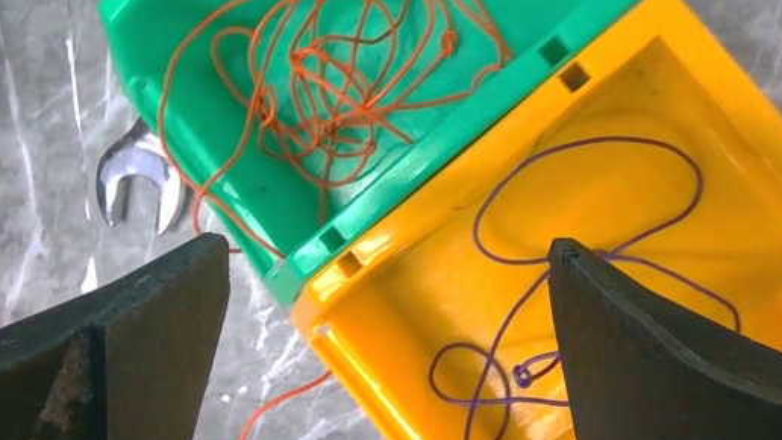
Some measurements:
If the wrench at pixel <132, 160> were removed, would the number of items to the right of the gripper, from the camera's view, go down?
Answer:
No
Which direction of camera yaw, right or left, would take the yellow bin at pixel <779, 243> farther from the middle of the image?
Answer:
Left
